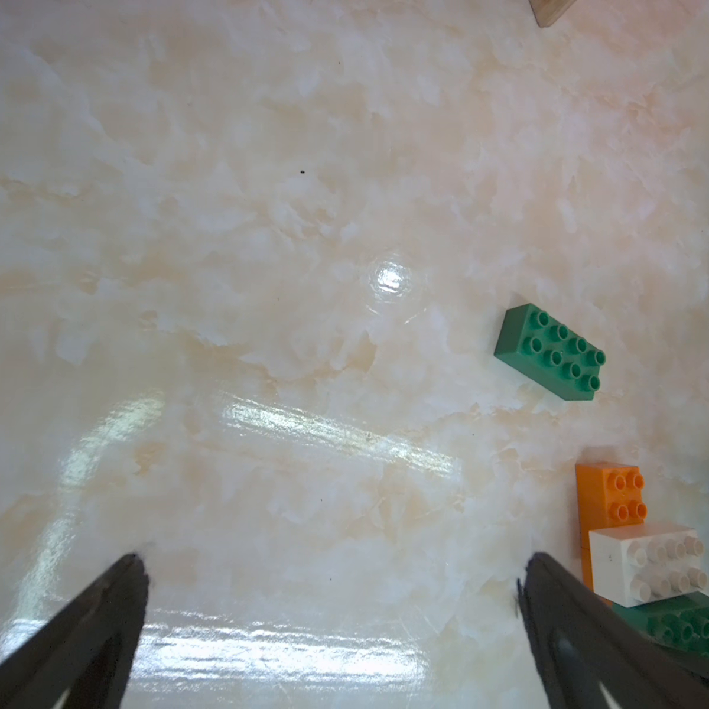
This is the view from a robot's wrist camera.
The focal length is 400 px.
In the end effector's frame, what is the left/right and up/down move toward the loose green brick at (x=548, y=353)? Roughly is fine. Right 124 millimetres / down 21 millimetres.
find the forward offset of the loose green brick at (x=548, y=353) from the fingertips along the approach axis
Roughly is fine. 145 millimetres.
